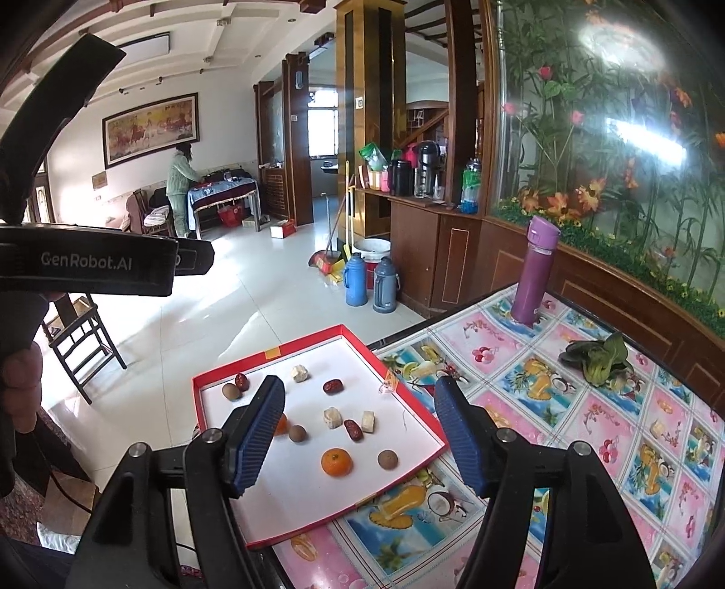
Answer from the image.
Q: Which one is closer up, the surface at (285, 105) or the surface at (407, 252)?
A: The surface at (407, 252)
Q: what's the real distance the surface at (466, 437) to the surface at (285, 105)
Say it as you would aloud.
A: Three hundred ninety-five centimetres
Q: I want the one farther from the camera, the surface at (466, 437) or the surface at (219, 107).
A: The surface at (219, 107)
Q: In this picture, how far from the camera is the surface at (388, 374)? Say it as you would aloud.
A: Thirty-seven centimetres
